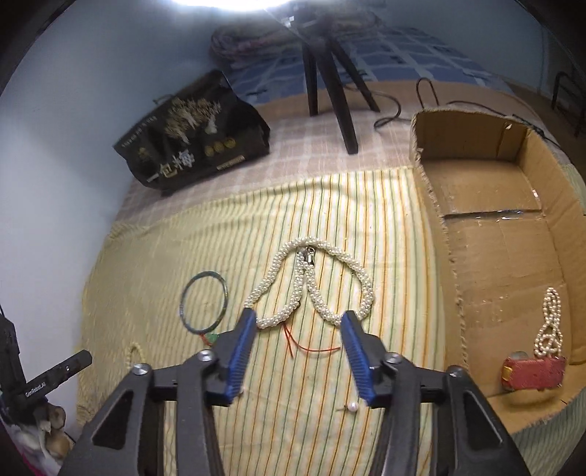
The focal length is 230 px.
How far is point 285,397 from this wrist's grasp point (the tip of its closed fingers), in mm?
86

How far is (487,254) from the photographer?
0.466 ft

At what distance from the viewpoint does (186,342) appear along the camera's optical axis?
213 millimetres

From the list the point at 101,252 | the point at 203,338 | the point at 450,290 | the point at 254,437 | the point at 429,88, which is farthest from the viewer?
the point at 101,252

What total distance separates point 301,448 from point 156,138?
1.374 feet

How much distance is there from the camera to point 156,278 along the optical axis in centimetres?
27.0

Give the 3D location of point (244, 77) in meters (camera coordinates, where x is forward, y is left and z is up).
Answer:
(0.641, 0.190, 0.663)

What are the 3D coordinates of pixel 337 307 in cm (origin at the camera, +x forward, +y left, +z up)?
(17.9, -3.5, -4.3)

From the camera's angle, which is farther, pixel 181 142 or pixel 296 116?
pixel 296 116

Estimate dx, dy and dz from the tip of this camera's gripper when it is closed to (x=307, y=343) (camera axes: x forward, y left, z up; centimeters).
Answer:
(4.4, -0.9, -3.6)

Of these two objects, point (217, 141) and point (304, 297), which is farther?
point (217, 141)

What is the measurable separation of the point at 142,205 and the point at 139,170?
0.105 metres

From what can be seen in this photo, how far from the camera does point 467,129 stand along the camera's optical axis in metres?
0.156

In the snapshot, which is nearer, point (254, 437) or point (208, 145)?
point (254, 437)

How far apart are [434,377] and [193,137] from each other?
35.8 centimetres

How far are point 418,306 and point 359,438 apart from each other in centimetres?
11.5

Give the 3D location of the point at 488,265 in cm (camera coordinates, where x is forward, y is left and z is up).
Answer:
(13.9, -16.4, -1.0)

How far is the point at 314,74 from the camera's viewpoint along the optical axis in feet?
0.795

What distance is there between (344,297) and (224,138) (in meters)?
0.256

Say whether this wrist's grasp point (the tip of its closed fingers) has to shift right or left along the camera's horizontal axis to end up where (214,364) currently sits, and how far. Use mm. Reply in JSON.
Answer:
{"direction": "left", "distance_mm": 30}

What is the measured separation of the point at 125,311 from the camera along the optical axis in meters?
0.268

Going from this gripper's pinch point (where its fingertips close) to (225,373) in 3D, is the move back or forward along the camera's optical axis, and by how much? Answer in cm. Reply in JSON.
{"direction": "back", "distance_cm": 6.0}

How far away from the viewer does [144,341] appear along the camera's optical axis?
23.3cm

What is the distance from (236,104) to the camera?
23.3 cm

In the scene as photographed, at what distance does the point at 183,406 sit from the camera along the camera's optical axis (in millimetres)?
49

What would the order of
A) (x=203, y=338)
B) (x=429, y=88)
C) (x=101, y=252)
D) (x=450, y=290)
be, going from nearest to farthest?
(x=450, y=290), (x=203, y=338), (x=429, y=88), (x=101, y=252)

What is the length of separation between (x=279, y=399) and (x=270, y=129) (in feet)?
1.237
